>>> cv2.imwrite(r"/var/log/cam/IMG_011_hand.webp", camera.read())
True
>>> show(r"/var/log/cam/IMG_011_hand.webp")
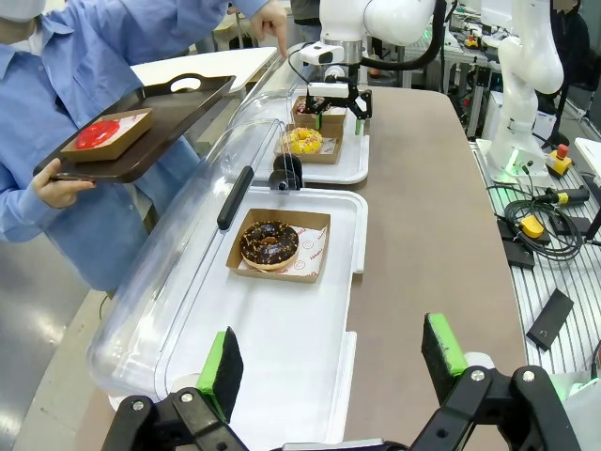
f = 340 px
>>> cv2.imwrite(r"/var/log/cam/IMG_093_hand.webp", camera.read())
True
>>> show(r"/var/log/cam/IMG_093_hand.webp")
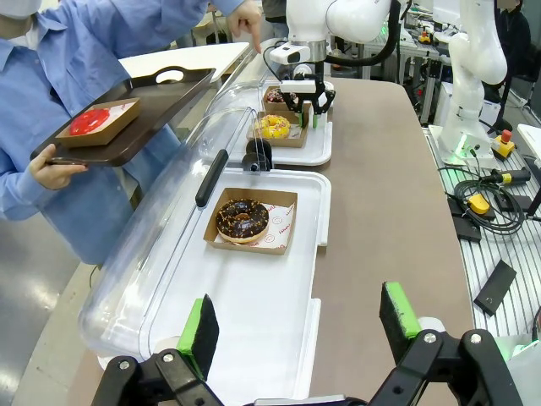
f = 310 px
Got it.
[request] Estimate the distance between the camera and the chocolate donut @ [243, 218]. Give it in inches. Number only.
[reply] 21.4
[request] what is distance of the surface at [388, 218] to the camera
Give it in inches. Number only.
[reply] 23.5
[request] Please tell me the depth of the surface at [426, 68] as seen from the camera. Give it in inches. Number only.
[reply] 96.1
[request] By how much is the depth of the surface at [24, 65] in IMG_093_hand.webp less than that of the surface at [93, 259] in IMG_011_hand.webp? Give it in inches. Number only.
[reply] 7.6
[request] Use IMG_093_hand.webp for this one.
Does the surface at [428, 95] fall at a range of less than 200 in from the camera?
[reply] Yes.
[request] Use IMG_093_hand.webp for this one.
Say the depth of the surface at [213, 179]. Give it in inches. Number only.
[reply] 14.5
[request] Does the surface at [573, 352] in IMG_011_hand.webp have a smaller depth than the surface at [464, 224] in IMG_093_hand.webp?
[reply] Yes.
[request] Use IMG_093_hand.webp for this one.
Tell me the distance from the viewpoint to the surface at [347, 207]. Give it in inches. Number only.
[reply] 24.4
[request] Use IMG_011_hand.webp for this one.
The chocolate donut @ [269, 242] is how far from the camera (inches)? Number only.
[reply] 21.4
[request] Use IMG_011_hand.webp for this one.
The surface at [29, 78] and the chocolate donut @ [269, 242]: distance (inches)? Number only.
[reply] 20.5
